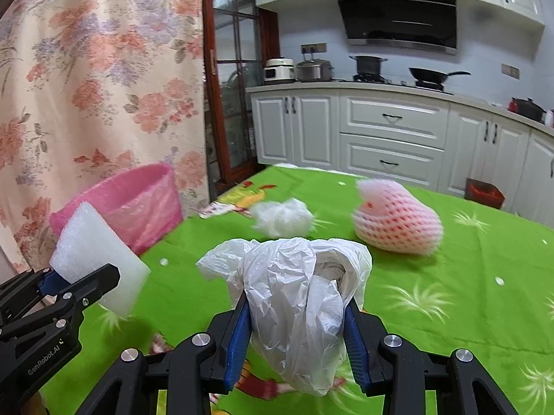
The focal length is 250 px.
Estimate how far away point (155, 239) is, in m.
0.320
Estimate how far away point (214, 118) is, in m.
1.728
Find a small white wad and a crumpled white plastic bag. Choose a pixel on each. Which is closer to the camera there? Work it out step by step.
Small white wad: at (282, 218), depth ≈ 28.1 cm
Crumpled white plastic bag: at (294, 305), depth ≈ 10.0 cm
Compare the depths: 10.0 < 28.1
Answer: crumpled white plastic bag
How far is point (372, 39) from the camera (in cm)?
142.1
